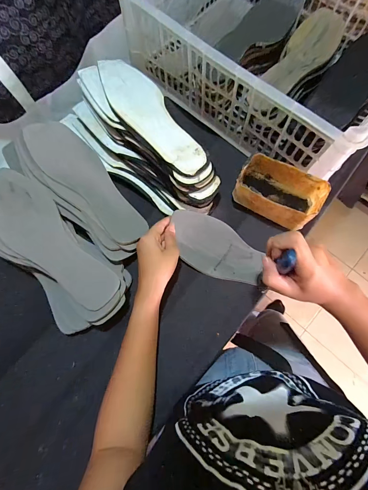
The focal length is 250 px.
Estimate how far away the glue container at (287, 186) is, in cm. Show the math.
Edges: (240, 172), (319, 211)
Real span: about 14.0 cm
Span in the image = sqrt((319 - 240)^2 + (211 - 172)^2) = 88 px
Depth = focal length * real span / span in the image = 250 * 14.0 / 88 = 39.8 cm
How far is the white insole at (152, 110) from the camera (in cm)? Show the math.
Edges: (98, 61), (202, 165)
Real span: about 23.6 cm
Span in the image = sqrt((202 - 98)^2 + (165 - 61)^2) = 147 px
Depth = focal length * real span / span in the image = 250 * 23.6 / 147 = 40.1 cm
